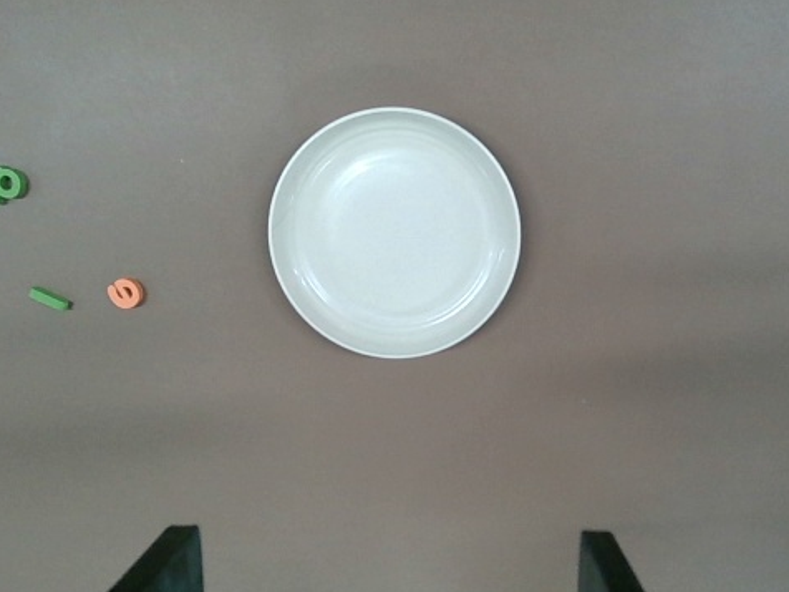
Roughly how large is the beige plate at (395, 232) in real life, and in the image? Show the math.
Actual size ≈ 19.8 cm
Edge pixels: (269, 233), (521, 233)
Apparent size = 521 - 269 = 252 px
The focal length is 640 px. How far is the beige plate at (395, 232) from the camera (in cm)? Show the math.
Depth = focal length · actual size / apparent size = 640 · 19.8 / 252 = 50.3 cm
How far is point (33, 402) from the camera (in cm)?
56.8
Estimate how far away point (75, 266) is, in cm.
53.8
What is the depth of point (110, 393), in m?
0.565
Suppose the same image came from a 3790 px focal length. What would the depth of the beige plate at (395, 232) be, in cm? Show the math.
Depth = focal length · actual size / apparent size = 3790 · 19.8 / 252 = 297.8 cm
